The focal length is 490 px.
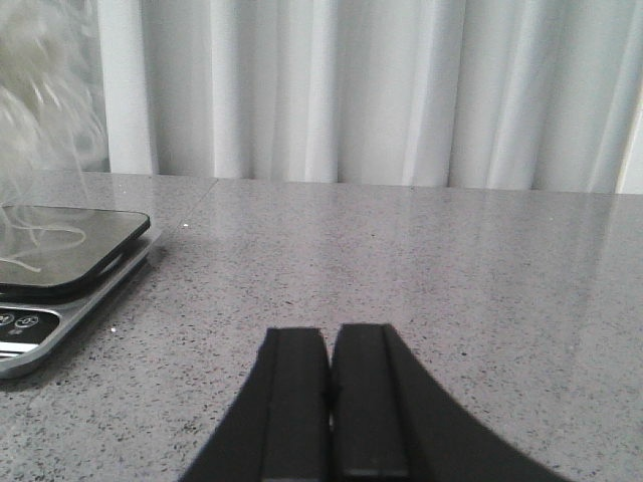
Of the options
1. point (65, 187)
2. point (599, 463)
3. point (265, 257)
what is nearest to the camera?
point (599, 463)

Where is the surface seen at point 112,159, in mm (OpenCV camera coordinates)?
(-294, -100, 709)

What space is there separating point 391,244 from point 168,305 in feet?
0.739

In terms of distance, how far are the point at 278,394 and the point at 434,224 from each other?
1.596ft

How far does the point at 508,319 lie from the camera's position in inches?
14.02

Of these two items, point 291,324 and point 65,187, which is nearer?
point 291,324

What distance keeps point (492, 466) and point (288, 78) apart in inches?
26.41

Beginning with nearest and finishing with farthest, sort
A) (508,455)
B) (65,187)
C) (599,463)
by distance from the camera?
1. (508,455)
2. (599,463)
3. (65,187)

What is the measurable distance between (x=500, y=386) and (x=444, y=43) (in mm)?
496

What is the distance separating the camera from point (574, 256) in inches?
18.72

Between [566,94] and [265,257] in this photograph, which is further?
[566,94]

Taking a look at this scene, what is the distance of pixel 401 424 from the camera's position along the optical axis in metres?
0.078

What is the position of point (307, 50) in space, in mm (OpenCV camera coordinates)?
(-14, -240, 666)

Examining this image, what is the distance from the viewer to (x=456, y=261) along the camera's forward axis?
1.488 ft

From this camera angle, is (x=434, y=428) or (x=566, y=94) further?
(x=566, y=94)

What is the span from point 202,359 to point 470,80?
55.5 cm

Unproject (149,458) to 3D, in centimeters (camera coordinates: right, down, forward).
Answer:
(-7.6, 10.3, 22.5)

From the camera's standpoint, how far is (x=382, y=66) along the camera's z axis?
683mm

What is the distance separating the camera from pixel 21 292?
0.988 feet

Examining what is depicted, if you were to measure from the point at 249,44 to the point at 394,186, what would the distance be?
10.81 inches

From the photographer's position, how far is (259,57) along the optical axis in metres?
0.674

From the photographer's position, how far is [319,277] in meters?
0.408

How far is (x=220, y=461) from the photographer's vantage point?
67 mm
